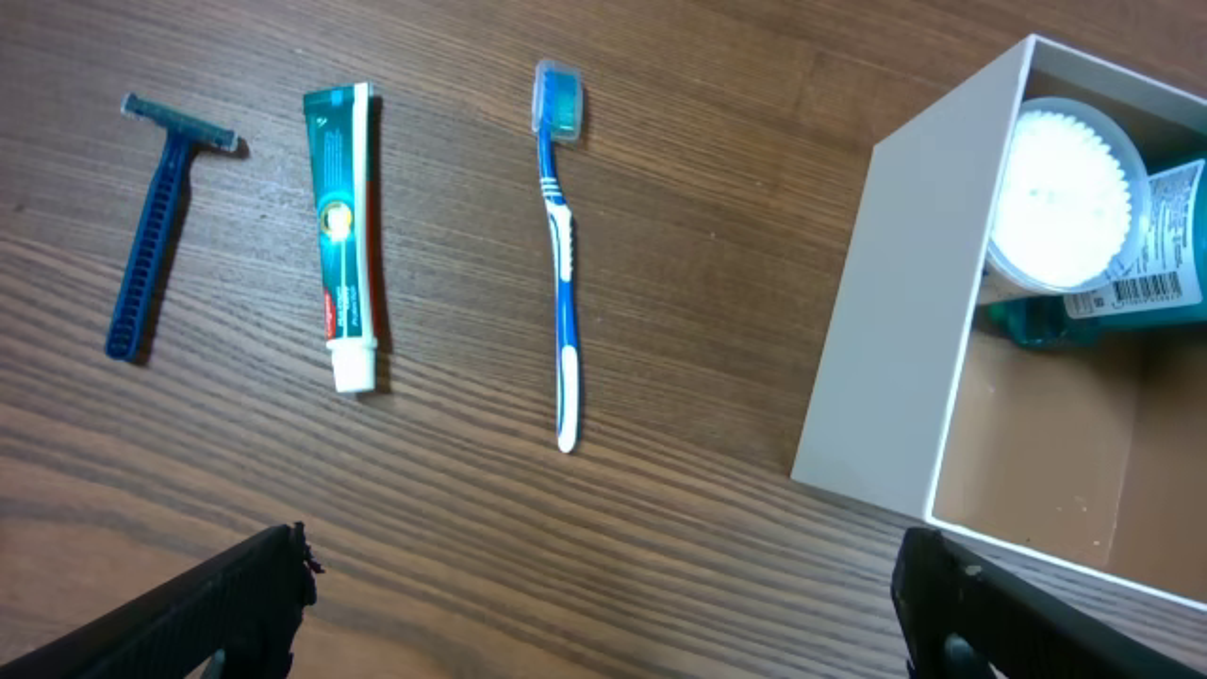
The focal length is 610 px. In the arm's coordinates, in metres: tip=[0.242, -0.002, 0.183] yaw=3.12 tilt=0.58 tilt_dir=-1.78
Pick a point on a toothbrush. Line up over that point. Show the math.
Toothbrush: pixel (559, 78)
Where the gripper would land: (550, 458)
Offset right in the image ≈ 0.000 m
Offset up in the image ≈ 0.182 m
Image right, in the arm's axes = (cos(yaw), sin(yaw)) = (cos(3.12), sin(3.12)) = (-1.000, 0.022)
Image up, in the arm's axes = (-sin(yaw), cos(yaw)) = (-0.022, -1.000)
Move = offset right × image right + offset up × image up = 0.000 × (-1.000, 0.022) + 0.182 × (-0.022, -1.000) = (-0.004, -0.182) m
New position = tip + move = (0.242, -0.002) + (-0.004, -0.182) = (0.238, -0.184) m
Length of the move = √((-0.004)² + (-0.182)²) = 0.182 m
Lined up already (within 0.02 m)? 0.182 ≥ 0.02, so no
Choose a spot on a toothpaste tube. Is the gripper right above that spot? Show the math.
Toothpaste tube: pixel (332, 106)
Where the gripper would land: (550, 458)
Offset right in the image ≈ -0.106 m
Offset up in the image ≈ 0.162 m
Image right, in the arm's axes = (cos(yaw), sin(yaw)) = (cos(3.12), sin(3.12)) = (-1.000, 0.022)
Image up, in the arm's axes = (-sin(yaw), cos(yaw)) = (-0.022, -1.000)
Move = offset right × image right + offset up × image up = -0.106 × (-1.000, 0.022) + 0.162 × (-0.022, -1.000) = (0.102, -0.164) m
New position = tip + move = (0.242, -0.002) + (0.102, -0.164) = (0.344, -0.166) m
Length of the move = √(0.102² + (-0.164)²) = 0.193 m
Lined up (within 0.02 m)? 0.193 ≥ 0.02, so no
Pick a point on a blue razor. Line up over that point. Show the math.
Blue razor: pixel (191, 132)
Where the gripper would land: (550, 458)
Offset right in the image ≈ -0.166 m
Offset up in the image ≈ 0.145 m
Image right, in the arm's axes = (cos(yaw), sin(yaw)) = (cos(3.12), sin(3.12)) = (-1.000, 0.022)
Image up, in the arm's axes = (-sin(yaw), cos(yaw)) = (-0.022, -1.000)
Move = offset right × image right + offset up × image up = -0.166 × (-1.000, 0.022) + 0.145 × (-0.022, -1.000) = (0.163, -0.149) m
New position = tip + move = (0.242, -0.002) + (0.163, -0.149) = (0.405, -0.151) m
Length of the move = √(0.163² + (-0.149)²) = 0.221 m
Lined up already (within 0.02 m)? 0.221 ≥ 0.02, so no
